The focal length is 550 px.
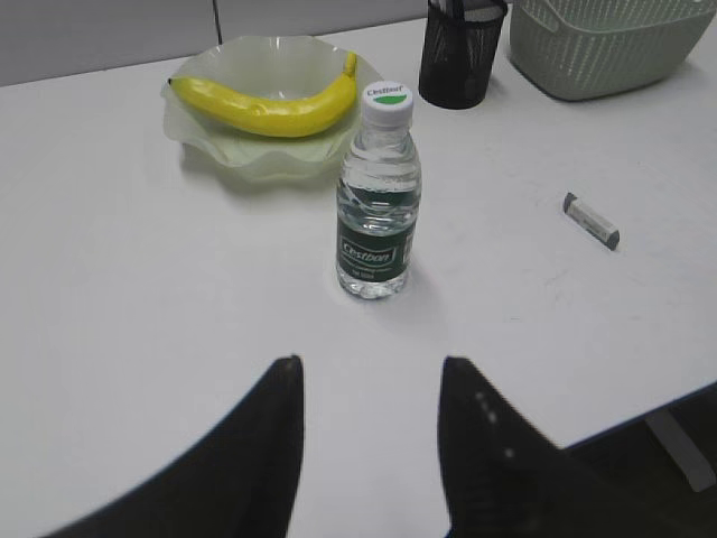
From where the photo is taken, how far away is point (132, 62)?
25.45 inches

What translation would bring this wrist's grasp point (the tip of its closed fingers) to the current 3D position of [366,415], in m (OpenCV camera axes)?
(0.003, 0.077, 0.250)

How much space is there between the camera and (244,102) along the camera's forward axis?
53.2cm

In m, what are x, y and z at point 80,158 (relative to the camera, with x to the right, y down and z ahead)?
(-0.265, -0.085, 0.529)

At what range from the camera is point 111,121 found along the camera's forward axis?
1.868ft

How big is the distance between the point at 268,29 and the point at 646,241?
49.4 centimetres

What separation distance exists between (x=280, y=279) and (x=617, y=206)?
0.317 meters

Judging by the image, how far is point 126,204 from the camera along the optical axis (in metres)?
0.491

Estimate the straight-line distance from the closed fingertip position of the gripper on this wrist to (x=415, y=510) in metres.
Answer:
0.246

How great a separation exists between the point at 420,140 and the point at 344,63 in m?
0.113

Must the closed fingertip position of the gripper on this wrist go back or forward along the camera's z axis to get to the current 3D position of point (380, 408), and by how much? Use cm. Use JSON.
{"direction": "forward", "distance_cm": 25.3}

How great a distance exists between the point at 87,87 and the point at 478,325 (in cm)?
49.0

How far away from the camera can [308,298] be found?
0.431m

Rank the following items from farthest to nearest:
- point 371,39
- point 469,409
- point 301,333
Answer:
1. point 371,39
2. point 301,333
3. point 469,409

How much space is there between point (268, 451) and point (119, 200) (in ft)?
1.514

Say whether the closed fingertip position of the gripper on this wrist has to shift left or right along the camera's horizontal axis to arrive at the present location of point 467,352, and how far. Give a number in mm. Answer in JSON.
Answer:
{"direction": "right", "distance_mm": 77}

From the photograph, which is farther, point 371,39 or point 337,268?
point 371,39

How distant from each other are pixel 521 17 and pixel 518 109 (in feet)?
0.342

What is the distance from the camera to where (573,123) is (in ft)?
1.955

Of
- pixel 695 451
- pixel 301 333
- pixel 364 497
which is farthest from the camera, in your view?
pixel 695 451

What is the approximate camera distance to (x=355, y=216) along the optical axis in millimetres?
369

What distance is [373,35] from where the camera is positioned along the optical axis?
0.713m

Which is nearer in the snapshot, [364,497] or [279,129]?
[364,497]

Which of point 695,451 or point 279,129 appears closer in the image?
point 279,129

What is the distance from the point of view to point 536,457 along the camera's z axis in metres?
0.079

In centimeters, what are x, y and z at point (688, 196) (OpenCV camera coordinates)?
(31.1, -4.9, 52.5)

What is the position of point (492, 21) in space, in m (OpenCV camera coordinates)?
(0.129, -0.218, 0.535)
